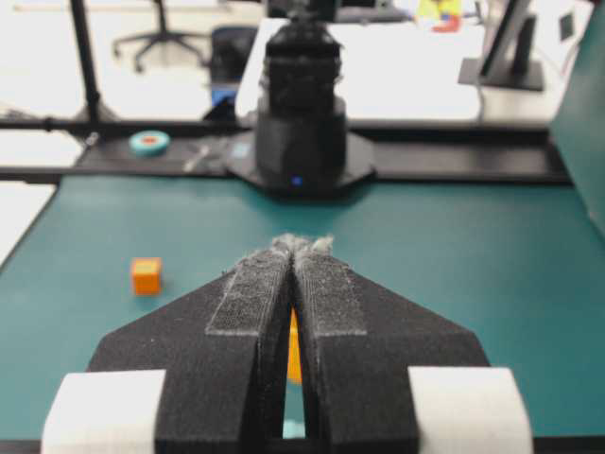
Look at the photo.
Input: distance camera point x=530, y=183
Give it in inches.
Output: Approx. 33.7 in.
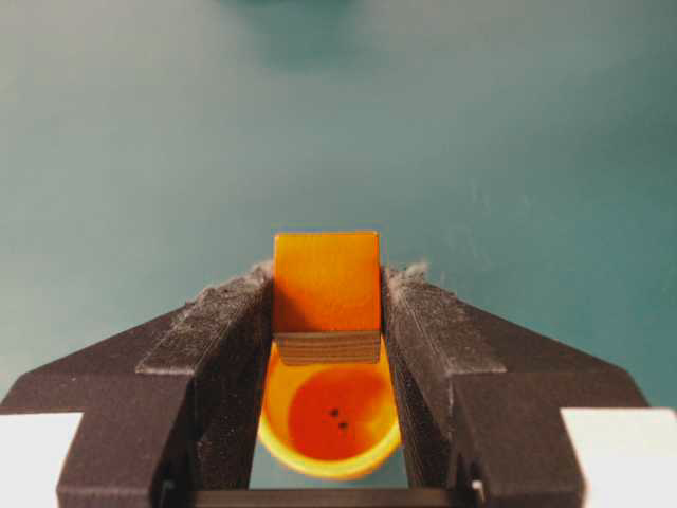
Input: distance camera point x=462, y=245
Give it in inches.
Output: Approx. 13.1 in.
